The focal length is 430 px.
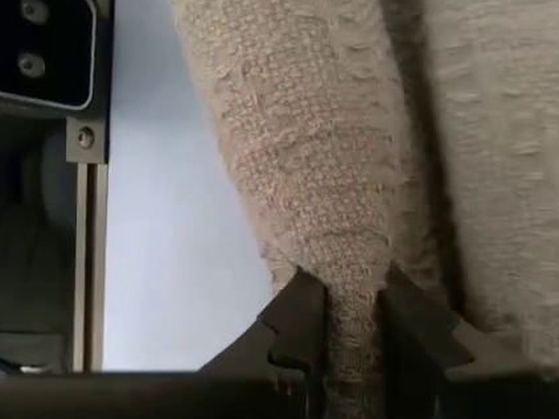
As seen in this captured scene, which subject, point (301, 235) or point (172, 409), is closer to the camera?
point (172, 409)

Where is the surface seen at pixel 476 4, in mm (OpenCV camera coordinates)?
(51, -53, 107)

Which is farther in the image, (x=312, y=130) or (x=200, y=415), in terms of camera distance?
(x=312, y=130)

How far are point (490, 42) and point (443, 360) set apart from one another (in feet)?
0.280

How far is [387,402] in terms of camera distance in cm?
8.2

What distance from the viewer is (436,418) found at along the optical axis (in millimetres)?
60

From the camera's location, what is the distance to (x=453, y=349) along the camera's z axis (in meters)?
0.063

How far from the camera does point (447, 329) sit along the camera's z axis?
70 mm

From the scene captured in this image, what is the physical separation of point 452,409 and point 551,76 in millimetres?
87

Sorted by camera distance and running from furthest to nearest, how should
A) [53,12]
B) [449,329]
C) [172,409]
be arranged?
[53,12], [449,329], [172,409]

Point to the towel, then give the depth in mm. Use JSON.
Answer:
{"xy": [537, 144], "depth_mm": 104}

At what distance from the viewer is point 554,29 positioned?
0.329 ft

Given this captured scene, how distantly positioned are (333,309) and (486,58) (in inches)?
2.96

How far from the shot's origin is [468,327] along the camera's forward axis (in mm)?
71

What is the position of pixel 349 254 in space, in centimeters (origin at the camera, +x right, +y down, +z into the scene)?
(1.7, 1.1, 10.2)

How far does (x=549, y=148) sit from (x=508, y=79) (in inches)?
0.79

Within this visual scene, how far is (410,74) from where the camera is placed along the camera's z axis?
12.2 centimetres

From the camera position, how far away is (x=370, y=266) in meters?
0.101
